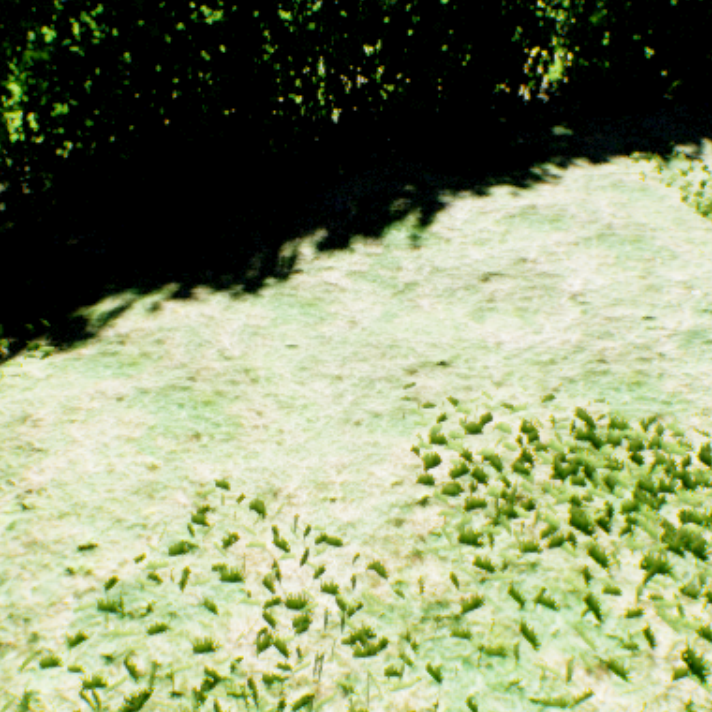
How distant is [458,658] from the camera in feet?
8.07

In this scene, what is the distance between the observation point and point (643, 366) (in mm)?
4139

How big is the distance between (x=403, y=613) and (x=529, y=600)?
21.8 inches

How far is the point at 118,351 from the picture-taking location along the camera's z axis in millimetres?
4091

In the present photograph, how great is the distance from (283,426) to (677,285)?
3.35 metres

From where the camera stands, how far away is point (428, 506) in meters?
3.06

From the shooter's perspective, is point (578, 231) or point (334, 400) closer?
point (334, 400)

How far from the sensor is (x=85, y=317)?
4400 millimetres

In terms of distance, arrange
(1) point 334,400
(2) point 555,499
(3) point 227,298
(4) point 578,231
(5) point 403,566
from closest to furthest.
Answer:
(5) point 403,566 < (2) point 555,499 < (1) point 334,400 < (3) point 227,298 < (4) point 578,231

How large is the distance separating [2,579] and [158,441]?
3.31ft

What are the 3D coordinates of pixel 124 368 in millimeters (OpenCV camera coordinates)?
(-1555, 80, 3914)

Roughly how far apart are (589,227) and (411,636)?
4319 mm

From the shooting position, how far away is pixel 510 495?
303 centimetres

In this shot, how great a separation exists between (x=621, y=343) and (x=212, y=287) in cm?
310

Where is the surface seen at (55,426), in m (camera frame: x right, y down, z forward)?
(-1.73, 0.40, 3.34)

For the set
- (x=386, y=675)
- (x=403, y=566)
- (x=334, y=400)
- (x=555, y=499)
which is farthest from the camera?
(x=334, y=400)

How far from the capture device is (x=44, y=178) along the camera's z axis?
620 cm

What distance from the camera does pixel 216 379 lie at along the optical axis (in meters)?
3.87

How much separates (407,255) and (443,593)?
3309 mm

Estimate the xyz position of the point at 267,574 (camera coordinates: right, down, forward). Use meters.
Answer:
(-0.40, 0.96, 2.63)

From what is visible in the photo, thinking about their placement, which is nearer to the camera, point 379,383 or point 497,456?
point 497,456

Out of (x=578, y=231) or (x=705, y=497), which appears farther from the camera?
(x=578, y=231)

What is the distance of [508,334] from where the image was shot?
4.49 meters
